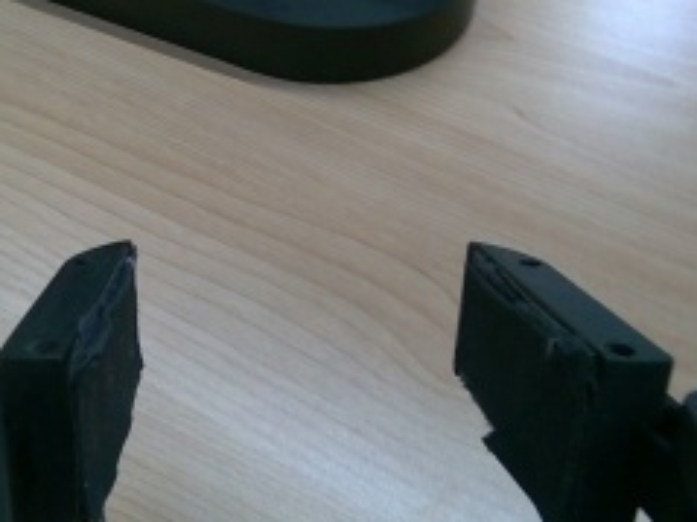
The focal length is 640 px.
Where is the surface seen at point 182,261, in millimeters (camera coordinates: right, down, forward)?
(-61, 0, 225)

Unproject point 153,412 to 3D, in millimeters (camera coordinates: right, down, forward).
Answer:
(-61, 47, 191)

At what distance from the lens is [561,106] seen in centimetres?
29.1

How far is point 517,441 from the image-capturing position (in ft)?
0.29

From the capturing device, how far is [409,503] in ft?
0.61

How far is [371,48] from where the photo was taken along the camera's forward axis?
27.5cm

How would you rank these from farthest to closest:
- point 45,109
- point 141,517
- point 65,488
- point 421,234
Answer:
point 45,109 → point 421,234 → point 141,517 → point 65,488

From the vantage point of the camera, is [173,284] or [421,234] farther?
[421,234]

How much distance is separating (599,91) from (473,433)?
176 millimetres

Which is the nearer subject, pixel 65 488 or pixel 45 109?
pixel 65 488

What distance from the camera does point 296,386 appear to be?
0.20 metres

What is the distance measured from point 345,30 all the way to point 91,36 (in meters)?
0.13

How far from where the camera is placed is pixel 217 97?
276 millimetres

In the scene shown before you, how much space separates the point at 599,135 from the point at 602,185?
0.03 meters

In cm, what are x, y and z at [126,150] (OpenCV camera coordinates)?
(-9.3, -4.6, 25.4)

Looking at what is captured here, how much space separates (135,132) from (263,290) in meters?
0.10

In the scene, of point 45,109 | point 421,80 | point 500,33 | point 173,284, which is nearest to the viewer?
point 173,284

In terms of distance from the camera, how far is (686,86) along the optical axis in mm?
305

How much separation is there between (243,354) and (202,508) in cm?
5.0

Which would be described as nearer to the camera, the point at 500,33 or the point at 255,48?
the point at 255,48

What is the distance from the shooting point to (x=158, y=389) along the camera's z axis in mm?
196

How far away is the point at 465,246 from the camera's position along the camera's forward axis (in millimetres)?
241

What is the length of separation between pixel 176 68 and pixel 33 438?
0.823ft
